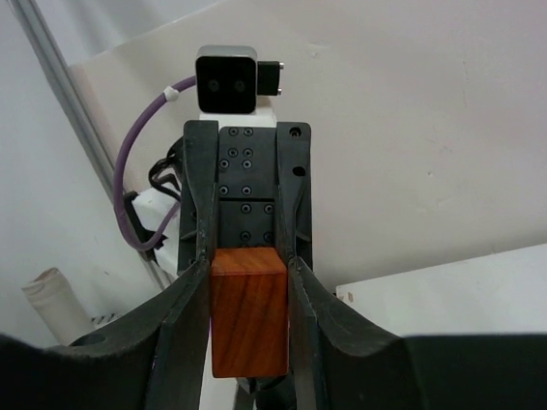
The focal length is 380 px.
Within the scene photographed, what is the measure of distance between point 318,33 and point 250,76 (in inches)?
16.23

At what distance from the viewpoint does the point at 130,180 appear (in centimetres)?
75.0

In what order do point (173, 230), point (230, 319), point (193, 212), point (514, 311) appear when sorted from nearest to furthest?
point (230, 319) → point (193, 212) → point (173, 230) → point (514, 311)

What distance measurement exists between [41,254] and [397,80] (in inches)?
34.97

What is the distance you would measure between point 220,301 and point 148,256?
478 millimetres

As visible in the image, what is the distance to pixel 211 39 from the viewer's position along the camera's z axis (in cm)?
63.3

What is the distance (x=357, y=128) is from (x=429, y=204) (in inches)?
7.86

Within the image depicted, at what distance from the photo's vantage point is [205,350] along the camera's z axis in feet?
0.41

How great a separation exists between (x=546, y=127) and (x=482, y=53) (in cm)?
16.6

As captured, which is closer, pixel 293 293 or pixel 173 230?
pixel 293 293

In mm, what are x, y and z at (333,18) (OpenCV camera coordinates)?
(94, -291, 606)

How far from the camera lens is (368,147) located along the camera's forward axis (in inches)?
26.95

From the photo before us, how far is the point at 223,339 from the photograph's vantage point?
0.465ft

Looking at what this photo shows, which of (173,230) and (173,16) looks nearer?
(173,230)

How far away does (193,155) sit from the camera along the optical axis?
9.17 inches

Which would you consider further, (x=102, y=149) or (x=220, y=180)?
(x=102, y=149)

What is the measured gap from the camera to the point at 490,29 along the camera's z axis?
594 mm

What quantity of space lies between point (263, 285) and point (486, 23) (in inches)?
24.93

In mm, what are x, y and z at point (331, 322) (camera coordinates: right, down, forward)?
(13, 26, 84)

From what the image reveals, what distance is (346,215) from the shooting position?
743 mm

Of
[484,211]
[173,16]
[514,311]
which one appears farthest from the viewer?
[484,211]

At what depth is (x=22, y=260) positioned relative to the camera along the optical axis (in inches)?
36.58

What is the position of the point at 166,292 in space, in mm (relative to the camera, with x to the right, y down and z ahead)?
(-30, 25, 106)
